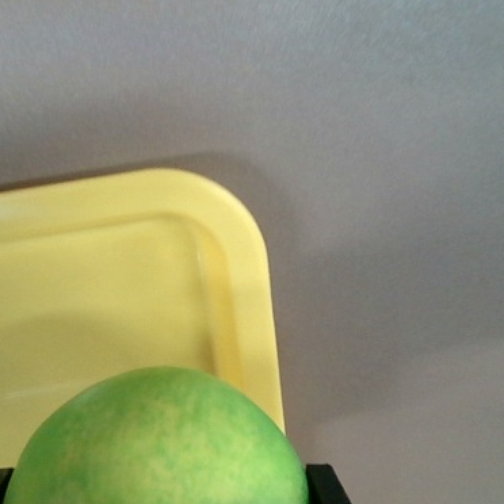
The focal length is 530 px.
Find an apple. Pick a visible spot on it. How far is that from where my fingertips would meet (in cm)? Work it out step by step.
Where the fingertips would meet: at (161, 478), depth: about 16.4 cm
Apple: at (153, 495), depth: about 10.9 cm
Forward = object depth - fingertip depth = 10.9 - 16.4 = -5.5 cm
Right of the fingertips: about 0.2 cm
Down from the fingertips: about -1.6 cm
Total distance = sqrt(forward^2 + right^2 + down^2) = sqrt((-5.5)^2 + 0.2^2 + (-1.6)^2) = 5.7 cm
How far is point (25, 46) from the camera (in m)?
0.18
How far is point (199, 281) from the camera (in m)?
0.21
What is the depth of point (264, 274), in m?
0.18
